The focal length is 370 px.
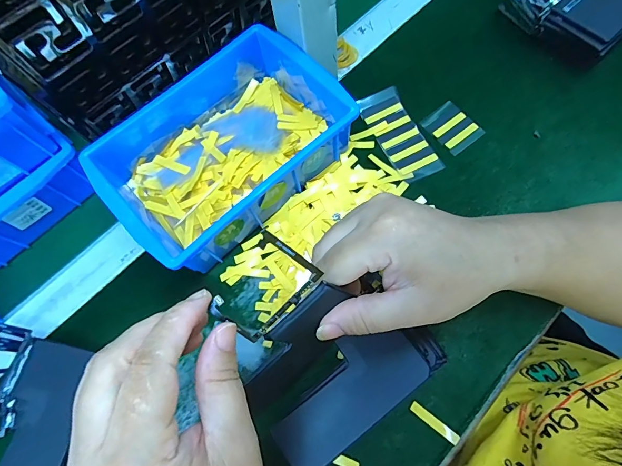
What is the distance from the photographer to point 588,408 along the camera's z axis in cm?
21.5

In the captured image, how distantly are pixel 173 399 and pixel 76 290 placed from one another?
0.809 ft

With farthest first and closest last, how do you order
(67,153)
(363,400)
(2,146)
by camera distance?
(67,153), (2,146), (363,400)

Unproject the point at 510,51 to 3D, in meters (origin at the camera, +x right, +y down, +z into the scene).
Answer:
(0.217, -0.198, 0.386)

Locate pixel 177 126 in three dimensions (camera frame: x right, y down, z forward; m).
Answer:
(-0.125, -0.101, 0.352)

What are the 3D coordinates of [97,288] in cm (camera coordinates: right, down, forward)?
(-18.8, 4.9, 33.7)

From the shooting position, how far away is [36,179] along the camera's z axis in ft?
1.043

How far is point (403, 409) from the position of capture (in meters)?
0.275

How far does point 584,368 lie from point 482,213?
179 mm

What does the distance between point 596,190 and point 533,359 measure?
18.4 cm

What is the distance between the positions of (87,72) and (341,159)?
217 millimetres

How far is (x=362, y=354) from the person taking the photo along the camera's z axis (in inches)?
9.72

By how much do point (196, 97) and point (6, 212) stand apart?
0.607 feet

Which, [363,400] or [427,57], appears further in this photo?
[427,57]

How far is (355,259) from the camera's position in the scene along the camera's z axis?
180mm

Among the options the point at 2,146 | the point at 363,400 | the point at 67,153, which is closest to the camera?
the point at 363,400

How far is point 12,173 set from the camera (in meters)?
0.303

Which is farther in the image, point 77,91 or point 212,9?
point 212,9

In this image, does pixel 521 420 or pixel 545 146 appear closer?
pixel 521 420

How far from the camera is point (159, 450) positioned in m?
0.134

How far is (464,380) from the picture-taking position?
0.279 metres

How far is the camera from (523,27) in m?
0.388

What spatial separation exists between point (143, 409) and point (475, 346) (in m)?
0.245
